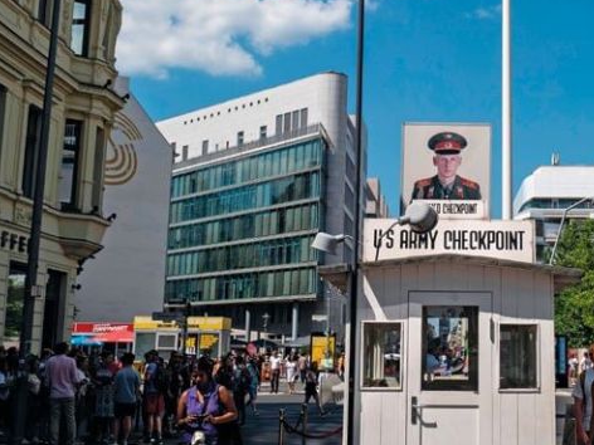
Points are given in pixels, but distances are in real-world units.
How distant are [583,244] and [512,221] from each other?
55889mm

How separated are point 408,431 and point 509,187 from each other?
27.5ft

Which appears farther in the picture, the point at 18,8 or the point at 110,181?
the point at 110,181

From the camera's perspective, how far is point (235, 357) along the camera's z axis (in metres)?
28.3

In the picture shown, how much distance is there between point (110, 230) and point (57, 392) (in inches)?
1528

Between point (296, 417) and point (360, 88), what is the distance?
861 inches

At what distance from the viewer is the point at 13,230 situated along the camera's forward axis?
25235mm

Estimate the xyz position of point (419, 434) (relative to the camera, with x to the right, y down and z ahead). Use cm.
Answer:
(116, 198, 965)

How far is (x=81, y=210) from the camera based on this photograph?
94.0 feet

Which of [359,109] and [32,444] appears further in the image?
[32,444]

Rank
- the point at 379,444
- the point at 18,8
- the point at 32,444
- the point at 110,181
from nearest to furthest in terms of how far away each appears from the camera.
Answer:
1. the point at 379,444
2. the point at 32,444
3. the point at 18,8
4. the point at 110,181

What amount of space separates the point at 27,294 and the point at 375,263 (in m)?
10.9

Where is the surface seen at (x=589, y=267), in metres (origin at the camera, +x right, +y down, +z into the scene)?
(18.35, 2.86, 62.87)

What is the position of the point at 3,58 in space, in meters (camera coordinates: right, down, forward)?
(-6.67, -3.79, 24.13)

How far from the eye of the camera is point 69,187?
1166 inches

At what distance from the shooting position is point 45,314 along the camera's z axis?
2877 centimetres

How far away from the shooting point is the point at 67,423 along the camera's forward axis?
1943 cm

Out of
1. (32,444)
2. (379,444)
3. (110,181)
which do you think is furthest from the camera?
(110,181)

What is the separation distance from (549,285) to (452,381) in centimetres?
132

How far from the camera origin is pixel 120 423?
20.6 metres

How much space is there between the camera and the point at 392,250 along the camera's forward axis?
10.2 meters

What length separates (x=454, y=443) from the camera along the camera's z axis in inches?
378
